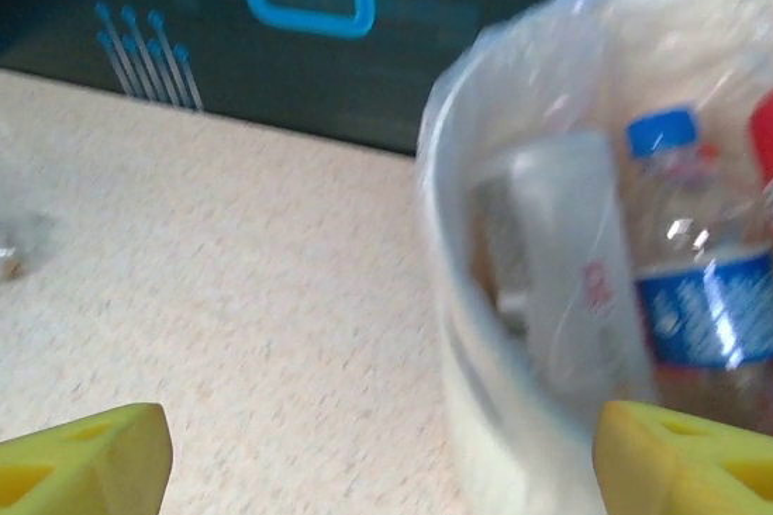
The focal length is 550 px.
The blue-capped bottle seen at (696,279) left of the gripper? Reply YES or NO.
NO.
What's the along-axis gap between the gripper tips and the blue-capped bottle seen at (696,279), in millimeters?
Roughly 133 mm.
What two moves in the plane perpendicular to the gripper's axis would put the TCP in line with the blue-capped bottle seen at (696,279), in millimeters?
Right: 136 mm, down: 52 mm.
